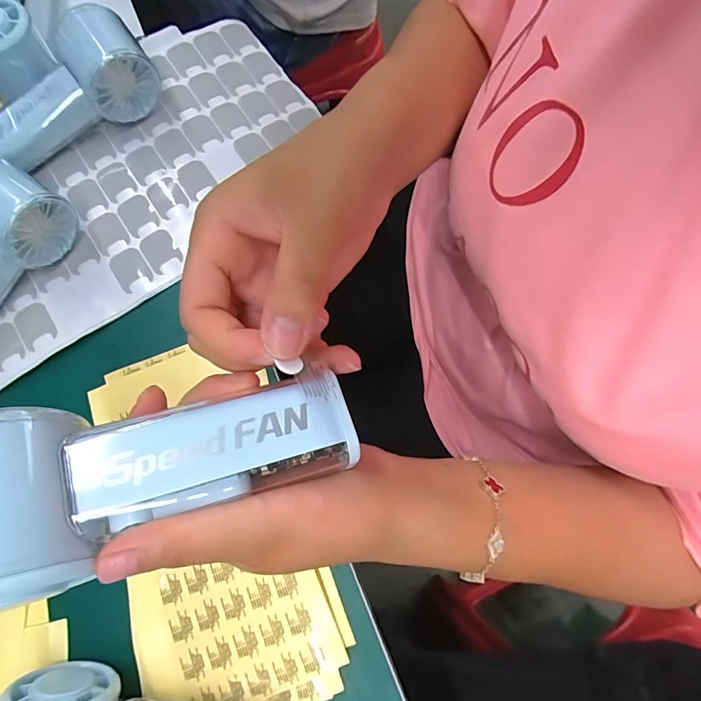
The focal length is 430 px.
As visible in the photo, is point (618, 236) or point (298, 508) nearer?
point (298, 508)

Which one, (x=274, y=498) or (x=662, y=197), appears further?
(x=662, y=197)

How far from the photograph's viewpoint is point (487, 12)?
25.3 cm

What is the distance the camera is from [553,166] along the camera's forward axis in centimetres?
20.4

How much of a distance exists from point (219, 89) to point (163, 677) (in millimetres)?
429

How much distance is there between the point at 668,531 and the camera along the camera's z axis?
0.24 metres

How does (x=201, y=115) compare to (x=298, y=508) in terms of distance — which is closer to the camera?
(x=298, y=508)

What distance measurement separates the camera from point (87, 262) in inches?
12.38

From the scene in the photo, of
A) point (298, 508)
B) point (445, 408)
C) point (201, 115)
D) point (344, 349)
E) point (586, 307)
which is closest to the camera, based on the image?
point (298, 508)

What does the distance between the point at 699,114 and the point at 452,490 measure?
167 millimetres

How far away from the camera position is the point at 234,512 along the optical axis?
0.475ft

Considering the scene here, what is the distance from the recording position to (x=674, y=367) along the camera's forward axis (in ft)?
0.64

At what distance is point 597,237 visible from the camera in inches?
7.89

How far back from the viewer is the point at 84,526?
0.446 feet

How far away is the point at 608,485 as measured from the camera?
24.0 cm

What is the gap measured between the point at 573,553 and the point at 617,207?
16.4 cm

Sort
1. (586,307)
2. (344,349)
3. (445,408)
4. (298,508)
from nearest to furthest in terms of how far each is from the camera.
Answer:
(298,508), (344,349), (586,307), (445,408)

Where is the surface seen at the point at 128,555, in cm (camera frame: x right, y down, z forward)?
(-7.3, 6.7, 13.2)

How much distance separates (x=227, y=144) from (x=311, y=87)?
479 mm

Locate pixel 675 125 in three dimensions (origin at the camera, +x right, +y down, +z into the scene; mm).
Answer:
(119, -82, 172)

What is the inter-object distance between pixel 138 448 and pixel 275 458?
0.05 metres

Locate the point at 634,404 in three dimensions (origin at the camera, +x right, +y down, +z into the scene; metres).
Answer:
(0.128, 0.025, 0.206)

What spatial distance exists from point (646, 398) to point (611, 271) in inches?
2.32
